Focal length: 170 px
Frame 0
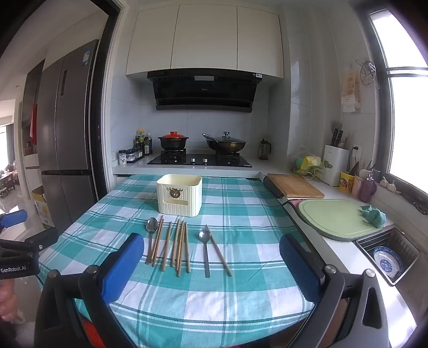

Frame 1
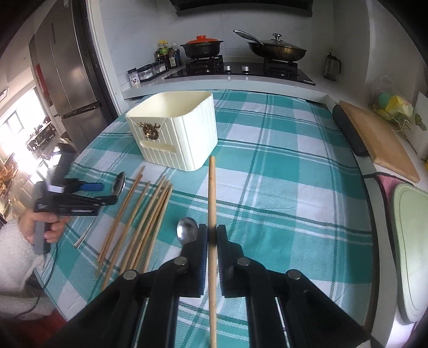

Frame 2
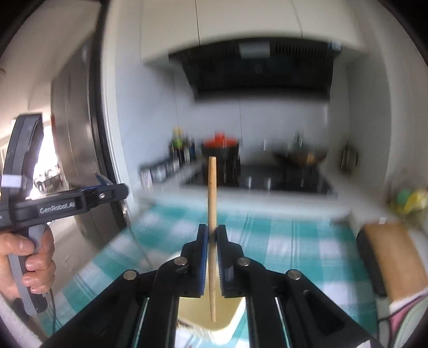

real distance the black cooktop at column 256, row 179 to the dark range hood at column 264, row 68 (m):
0.62
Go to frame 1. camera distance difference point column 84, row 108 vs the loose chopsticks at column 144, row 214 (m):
0.55
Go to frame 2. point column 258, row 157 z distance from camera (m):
1.09
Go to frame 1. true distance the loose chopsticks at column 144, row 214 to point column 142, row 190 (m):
0.06
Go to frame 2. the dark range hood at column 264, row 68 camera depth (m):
0.71
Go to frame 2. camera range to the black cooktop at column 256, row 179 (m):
0.77
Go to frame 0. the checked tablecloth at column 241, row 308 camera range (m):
0.26
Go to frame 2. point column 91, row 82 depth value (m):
0.55
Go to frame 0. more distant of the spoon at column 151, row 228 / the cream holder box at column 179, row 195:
cream holder box
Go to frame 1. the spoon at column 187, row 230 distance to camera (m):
0.23
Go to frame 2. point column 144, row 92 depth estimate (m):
0.80
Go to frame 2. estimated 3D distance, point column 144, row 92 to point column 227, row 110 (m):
0.56
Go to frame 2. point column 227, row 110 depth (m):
1.04
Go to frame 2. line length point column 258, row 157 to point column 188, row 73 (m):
0.72
